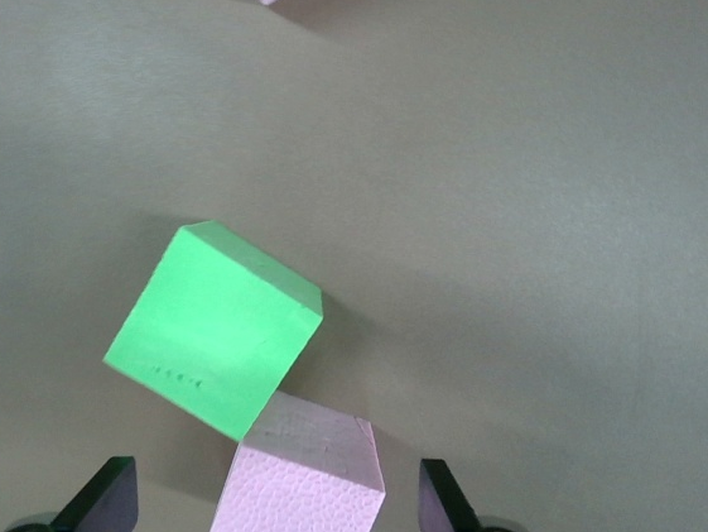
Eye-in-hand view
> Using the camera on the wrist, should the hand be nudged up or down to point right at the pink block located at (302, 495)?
down
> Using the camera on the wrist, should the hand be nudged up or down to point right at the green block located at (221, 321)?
up
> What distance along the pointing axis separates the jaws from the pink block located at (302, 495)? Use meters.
0.024
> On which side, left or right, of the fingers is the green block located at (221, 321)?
left
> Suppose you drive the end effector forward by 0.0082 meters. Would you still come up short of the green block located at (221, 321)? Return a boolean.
true
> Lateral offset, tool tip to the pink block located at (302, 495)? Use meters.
0.008 to the right
